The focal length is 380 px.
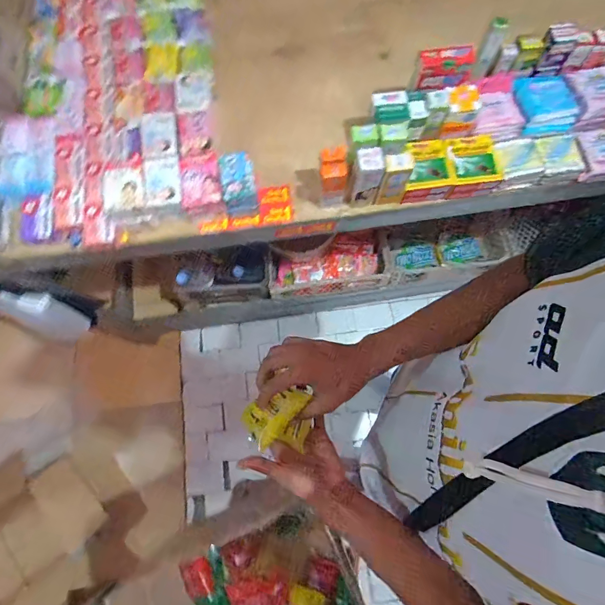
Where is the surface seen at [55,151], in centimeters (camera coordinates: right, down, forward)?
(-46.6, -28.4, 71.9)

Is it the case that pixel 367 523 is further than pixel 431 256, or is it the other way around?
pixel 431 256

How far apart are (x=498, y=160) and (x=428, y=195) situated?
0.464 feet

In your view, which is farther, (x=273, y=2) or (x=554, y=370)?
(x=273, y=2)

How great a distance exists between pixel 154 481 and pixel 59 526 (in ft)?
1.134

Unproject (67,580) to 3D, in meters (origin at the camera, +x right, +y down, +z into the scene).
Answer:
(-0.800, 0.947, 1.302)

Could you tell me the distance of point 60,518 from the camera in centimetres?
131.6

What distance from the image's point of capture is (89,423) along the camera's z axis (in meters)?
1.372

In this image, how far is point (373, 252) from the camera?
133.3cm

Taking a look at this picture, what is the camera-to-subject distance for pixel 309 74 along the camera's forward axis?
2.746 ft

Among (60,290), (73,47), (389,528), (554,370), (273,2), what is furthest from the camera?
(273,2)

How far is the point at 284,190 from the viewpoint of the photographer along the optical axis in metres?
0.726

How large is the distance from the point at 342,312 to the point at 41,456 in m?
1.149

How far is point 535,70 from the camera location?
29.79 inches

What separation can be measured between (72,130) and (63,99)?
9.9cm

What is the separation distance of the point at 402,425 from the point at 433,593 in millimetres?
179

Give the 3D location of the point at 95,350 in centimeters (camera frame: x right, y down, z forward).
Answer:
(-76.5, 17.9, 141.4)

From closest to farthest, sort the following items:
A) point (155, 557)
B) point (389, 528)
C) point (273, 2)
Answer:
1. point (389, 528)
2. point (273, 2)
3. point (155, 557)

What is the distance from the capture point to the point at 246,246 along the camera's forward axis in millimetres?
1278

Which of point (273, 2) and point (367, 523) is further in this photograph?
point (273, 2)

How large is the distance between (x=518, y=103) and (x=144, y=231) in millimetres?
730

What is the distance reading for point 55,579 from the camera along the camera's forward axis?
129.2 centimetres

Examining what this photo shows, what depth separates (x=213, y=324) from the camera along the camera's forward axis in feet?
4.541
